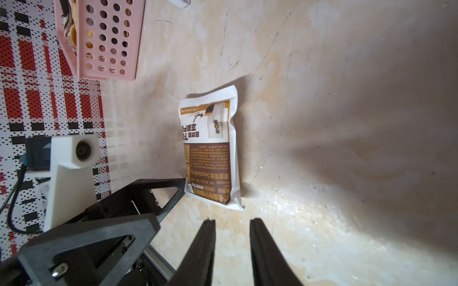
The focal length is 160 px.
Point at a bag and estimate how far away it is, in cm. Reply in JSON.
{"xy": [207, 112], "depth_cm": 15.9}
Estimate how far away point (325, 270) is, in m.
0.124
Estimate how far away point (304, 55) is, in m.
0.119
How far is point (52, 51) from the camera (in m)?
0.452
